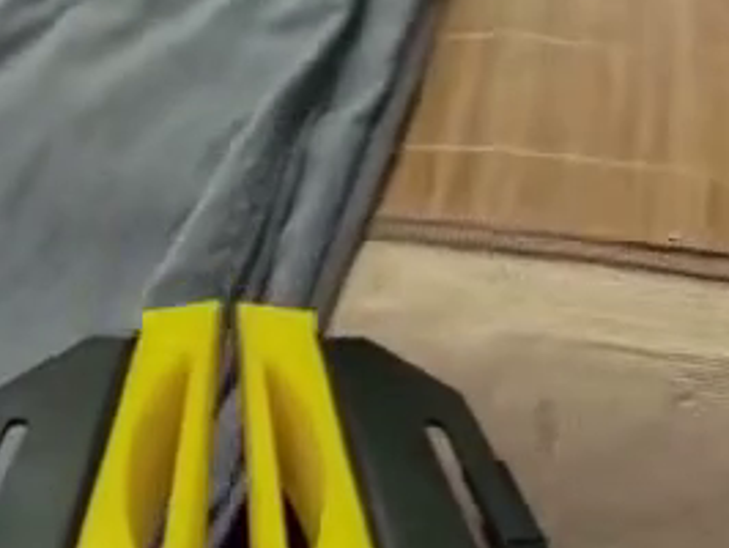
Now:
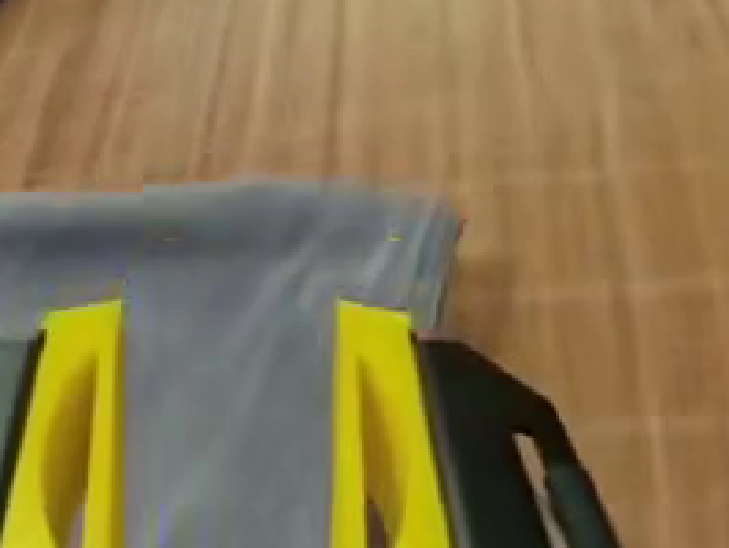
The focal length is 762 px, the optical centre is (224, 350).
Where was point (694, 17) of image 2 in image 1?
out of view
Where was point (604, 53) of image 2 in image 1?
out of view
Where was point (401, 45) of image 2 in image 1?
out of view
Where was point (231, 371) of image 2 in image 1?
out of view
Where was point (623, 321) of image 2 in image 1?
out of view
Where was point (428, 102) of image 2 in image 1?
out of view
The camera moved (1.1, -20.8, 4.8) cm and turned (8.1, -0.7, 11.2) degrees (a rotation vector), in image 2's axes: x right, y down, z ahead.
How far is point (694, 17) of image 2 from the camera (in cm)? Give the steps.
Same point in image 1: out of view, so can't triangulate
Estimated depth ≈ 35.7 cm
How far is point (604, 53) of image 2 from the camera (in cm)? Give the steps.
Same point in image 1: out of view, so can't triangulate
Estimated depth ≈ 37.3 cm
